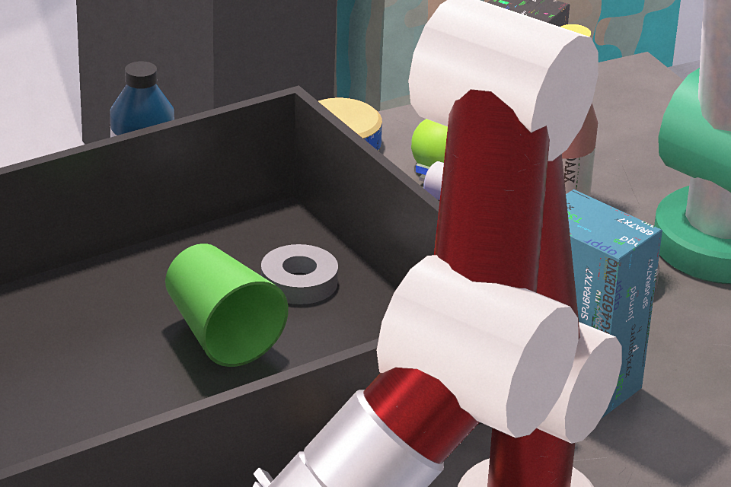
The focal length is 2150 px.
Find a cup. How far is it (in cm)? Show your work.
Pixel: (237, 316)
Edge pixels: (166, 271), (274, 343)
Apparent span = √((274 - 166)² + (343 - 271)²) = 130 px
Actual span ≈ 11.5 cm
Distance from the camera = focal length · actual span / apparent span = 2150 · 11.5 / 130 = 190.2 cm
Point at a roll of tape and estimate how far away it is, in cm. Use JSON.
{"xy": [301, 262], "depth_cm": 200.2}
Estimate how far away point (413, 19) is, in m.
3.45
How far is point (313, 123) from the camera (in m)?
2.04
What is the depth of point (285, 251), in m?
2.00
